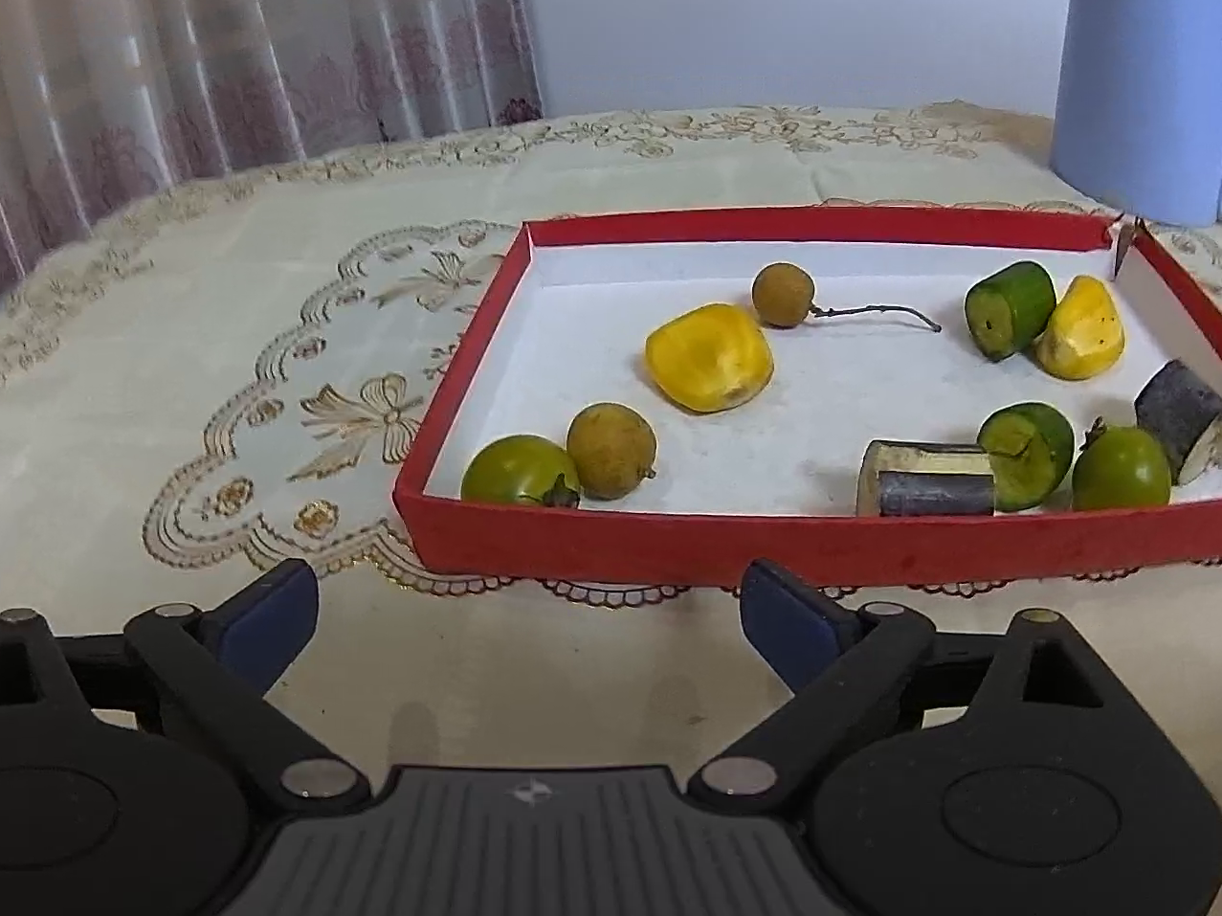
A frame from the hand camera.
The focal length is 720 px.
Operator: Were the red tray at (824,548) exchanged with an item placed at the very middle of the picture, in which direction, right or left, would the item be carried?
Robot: Right.
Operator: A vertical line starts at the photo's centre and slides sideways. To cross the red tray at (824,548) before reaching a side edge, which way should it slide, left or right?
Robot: Right.
